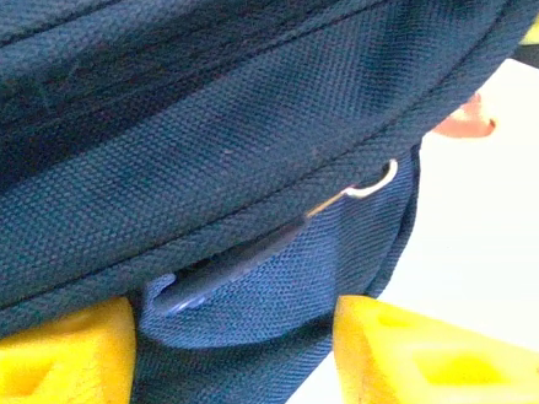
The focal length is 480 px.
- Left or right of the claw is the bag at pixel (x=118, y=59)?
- left
